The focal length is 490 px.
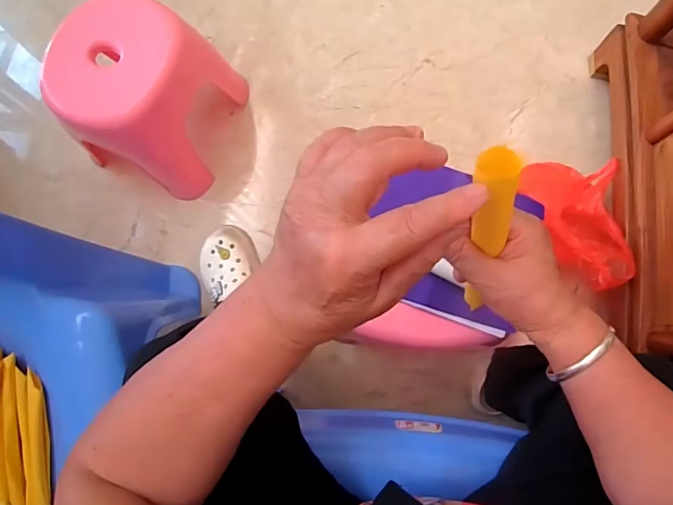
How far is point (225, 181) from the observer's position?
1002 mm

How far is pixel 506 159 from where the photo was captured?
10.17 inches

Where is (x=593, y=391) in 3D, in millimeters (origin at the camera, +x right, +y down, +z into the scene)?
(190, 114, 329)

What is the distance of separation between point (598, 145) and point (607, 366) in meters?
0.713

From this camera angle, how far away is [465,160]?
936 mm

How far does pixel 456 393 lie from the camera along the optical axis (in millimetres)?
861

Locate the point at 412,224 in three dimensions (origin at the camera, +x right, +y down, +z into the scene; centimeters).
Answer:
(4.1, -1.5, 25.6)

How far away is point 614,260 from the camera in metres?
0.650

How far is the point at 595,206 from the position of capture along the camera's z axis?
74.2 cm

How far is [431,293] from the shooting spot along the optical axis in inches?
23.06

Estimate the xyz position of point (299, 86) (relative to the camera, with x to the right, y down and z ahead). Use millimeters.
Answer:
(-92, -348, 1011)

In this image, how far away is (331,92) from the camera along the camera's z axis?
991 mm

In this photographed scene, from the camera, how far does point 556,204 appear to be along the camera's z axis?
2.393 feet
